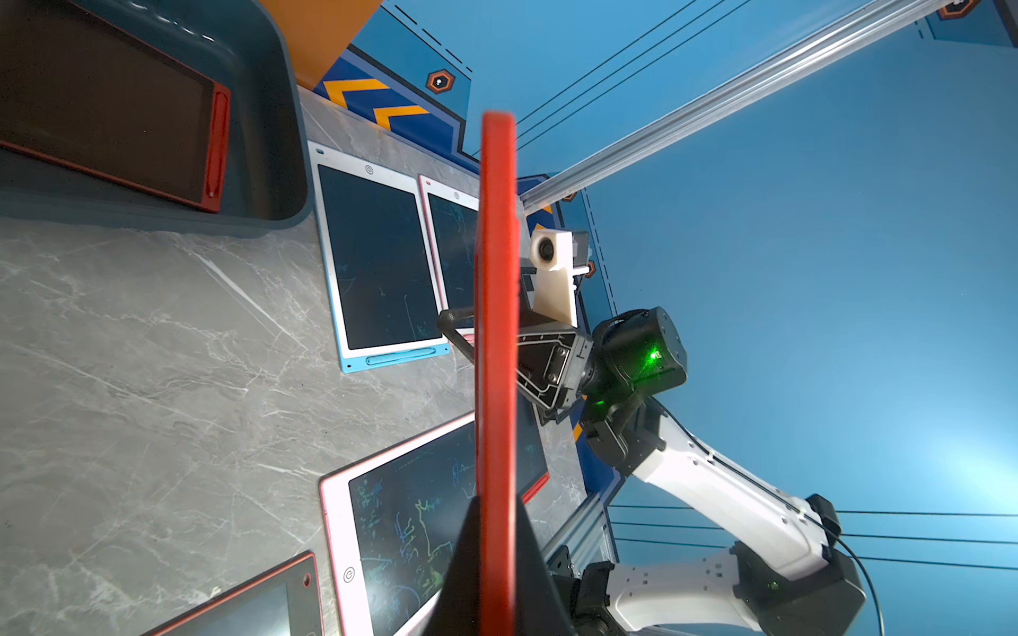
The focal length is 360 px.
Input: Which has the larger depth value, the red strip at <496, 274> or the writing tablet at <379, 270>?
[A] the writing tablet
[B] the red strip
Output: [A] the writing tablet
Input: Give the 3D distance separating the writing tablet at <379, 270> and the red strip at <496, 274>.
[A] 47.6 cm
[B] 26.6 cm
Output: [A] 47.6 cm
